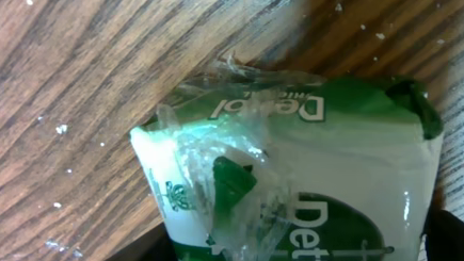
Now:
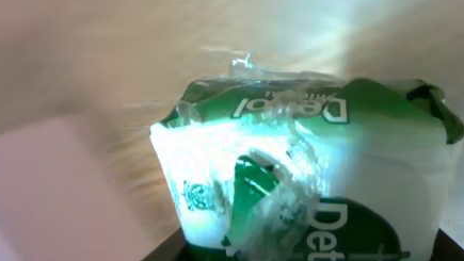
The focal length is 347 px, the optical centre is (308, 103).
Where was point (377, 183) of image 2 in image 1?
moved
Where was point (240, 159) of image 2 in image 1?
moved
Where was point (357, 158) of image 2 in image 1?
moved
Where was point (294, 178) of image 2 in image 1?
moved
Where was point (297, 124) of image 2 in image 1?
moved
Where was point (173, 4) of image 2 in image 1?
out of view
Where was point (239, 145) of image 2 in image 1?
moved
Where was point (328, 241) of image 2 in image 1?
moved
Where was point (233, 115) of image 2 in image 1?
moved
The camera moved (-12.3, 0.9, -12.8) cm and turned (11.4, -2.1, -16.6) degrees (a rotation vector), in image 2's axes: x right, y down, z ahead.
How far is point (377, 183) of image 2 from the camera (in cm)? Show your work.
Same point in image 1: it moved, so can't triangulate
Depth ≈ 6.0 cm
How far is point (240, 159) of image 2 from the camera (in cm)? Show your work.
Same point in image 1: it moved, so can't triangulate
Depth ≈ 6.1 cm
